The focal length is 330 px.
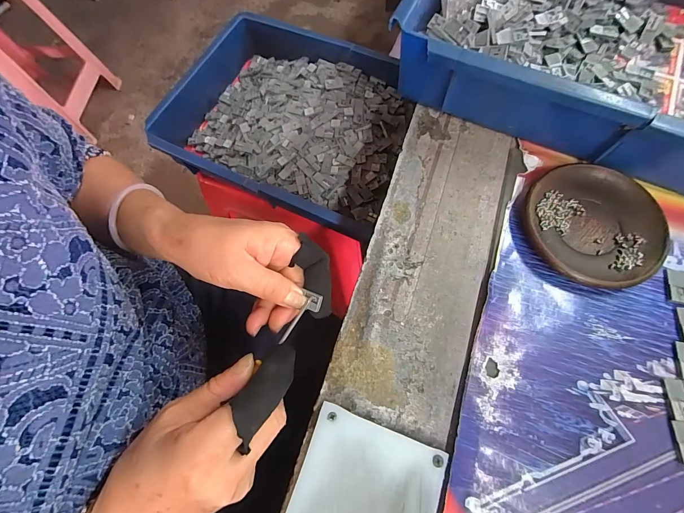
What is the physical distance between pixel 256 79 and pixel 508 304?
21.30 inches

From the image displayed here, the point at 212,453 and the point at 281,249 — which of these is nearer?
the point at 212,453

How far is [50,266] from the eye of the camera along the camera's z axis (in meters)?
0.188

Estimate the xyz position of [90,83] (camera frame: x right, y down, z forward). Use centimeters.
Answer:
(-99.3, -68.3, 130.5)

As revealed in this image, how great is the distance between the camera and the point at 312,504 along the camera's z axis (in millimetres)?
221

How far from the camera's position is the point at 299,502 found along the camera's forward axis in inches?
8.74

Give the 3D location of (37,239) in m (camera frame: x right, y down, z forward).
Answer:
(-0.167, -0.009, 0.181)

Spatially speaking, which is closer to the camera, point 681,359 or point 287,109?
point 681,359

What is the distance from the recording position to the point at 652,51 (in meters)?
0.358

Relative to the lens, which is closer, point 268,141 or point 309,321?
point 309,321

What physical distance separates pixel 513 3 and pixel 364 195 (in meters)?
0.259

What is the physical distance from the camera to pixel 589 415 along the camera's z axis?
241 mm

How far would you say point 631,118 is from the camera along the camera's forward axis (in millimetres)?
246

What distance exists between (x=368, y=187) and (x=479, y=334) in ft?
0.907

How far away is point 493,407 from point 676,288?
0.188m

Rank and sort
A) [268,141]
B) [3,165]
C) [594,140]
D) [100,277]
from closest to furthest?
[3,165], [100,277], [594,140], [268,141]

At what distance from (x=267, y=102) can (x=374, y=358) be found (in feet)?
1.488

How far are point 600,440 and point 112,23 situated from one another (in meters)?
2.272

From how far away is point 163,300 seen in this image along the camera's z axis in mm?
306

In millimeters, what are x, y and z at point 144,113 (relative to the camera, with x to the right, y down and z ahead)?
(-768, -557, 1287)

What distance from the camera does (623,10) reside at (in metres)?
0.357

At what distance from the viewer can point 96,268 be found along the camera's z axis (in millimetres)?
221

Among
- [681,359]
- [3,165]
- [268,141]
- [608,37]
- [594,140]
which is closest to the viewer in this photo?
[3,165]
